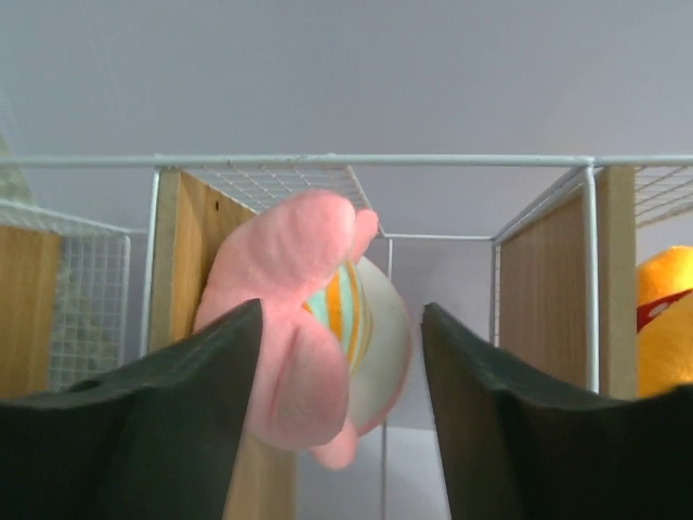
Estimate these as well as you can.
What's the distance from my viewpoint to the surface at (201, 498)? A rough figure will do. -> about 4in
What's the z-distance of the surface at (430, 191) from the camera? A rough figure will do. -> about 14in
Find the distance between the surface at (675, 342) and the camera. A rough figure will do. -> about 6in
